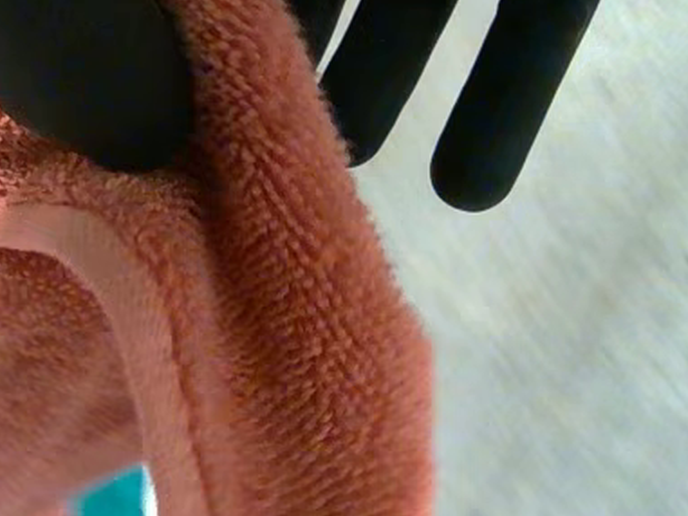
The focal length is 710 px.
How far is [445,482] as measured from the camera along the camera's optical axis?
2.522 feet

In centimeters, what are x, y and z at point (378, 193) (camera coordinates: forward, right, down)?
(82.3, 3.8, -7.4)

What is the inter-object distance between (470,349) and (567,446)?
0.409ft

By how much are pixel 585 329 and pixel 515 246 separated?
0.102 m

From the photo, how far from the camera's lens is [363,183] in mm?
831

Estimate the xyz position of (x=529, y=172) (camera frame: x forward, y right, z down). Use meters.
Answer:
(0.751, 0.188, -0.089)

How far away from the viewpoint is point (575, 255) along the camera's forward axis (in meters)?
0.728

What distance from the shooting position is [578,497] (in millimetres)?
712

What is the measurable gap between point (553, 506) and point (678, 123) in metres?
0.377

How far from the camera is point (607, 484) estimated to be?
0.702 m

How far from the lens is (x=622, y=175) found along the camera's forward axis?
2.339 ft

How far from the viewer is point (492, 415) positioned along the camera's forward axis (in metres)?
0.752

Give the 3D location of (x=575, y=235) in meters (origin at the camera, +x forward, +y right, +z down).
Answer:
(0.729, 0.223, -0.024)

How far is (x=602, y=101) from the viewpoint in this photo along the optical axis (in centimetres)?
72.4

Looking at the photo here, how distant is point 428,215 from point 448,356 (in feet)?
0.494

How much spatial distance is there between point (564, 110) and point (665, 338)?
0.235m

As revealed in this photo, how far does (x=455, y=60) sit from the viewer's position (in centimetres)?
79.1

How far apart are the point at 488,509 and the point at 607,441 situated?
13.4 cm
